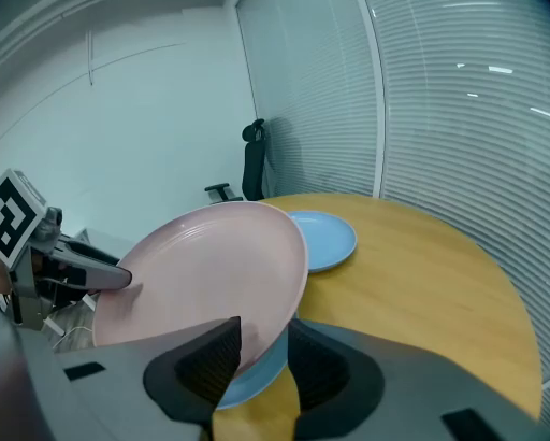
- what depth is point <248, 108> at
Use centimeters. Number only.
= 142
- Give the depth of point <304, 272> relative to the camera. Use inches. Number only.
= 5
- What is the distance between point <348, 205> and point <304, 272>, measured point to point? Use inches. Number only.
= 21
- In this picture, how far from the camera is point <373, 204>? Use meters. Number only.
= 0.57
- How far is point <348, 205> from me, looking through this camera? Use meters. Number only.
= 0.59
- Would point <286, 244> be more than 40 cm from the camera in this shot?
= No.
